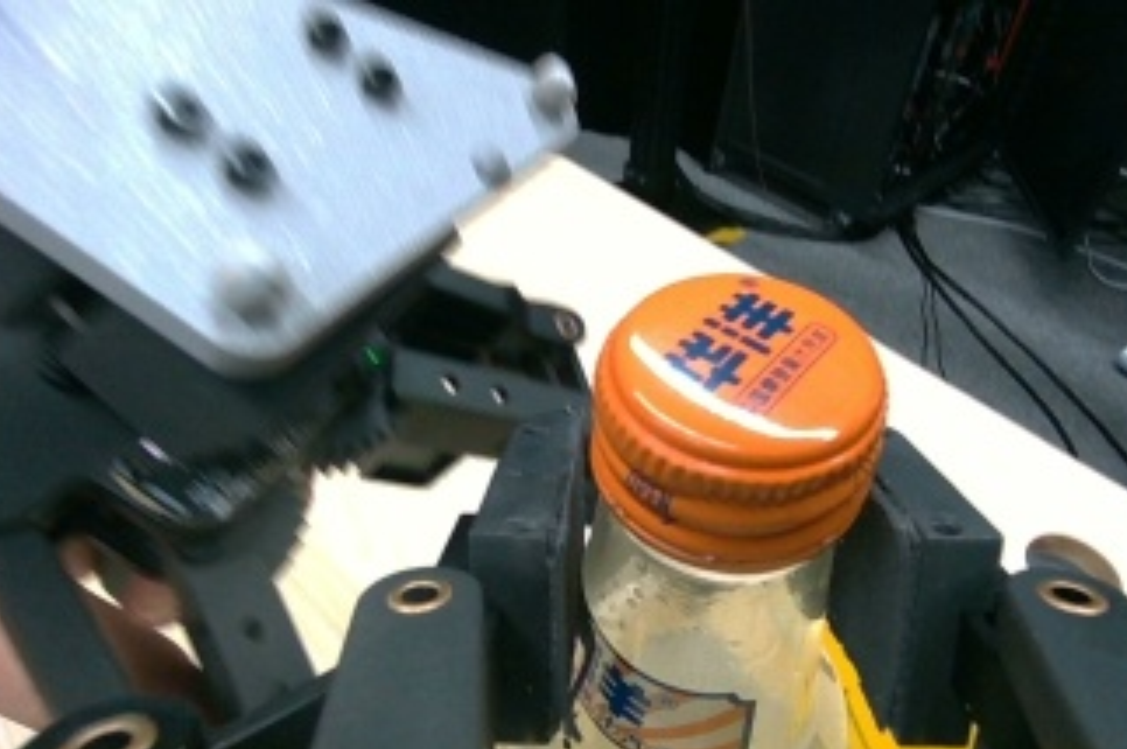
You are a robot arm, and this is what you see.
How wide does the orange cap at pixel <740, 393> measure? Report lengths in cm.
Roughly 2.6 cm
